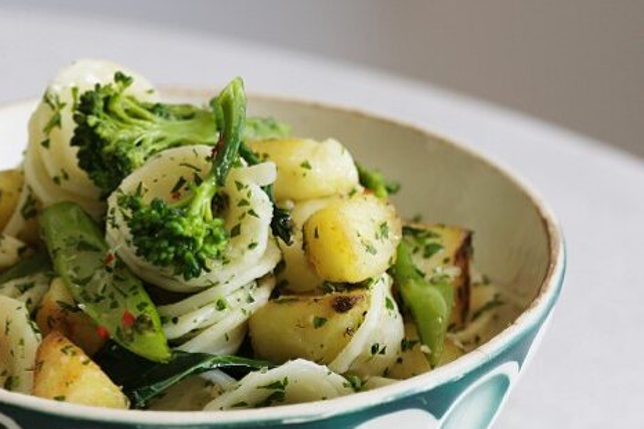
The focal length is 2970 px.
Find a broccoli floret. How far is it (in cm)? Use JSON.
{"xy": [141, 130], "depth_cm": 59.7}
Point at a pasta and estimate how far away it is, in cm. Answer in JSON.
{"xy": [174, 265], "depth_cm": 55.3}
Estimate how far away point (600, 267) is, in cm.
76.5
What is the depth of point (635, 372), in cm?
70.8
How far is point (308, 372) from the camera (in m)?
0.557
